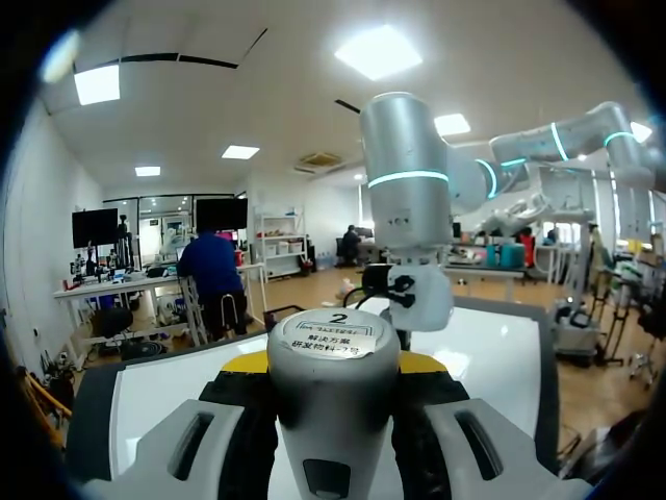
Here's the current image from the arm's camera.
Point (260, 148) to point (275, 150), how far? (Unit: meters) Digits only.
0.29
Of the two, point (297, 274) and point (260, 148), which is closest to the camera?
point (260, 148)
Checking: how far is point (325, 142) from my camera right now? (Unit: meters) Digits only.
3.45
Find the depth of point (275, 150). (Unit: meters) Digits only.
3.59
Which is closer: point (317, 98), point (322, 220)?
point (317, 98)
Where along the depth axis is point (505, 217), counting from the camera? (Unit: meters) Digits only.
1.27
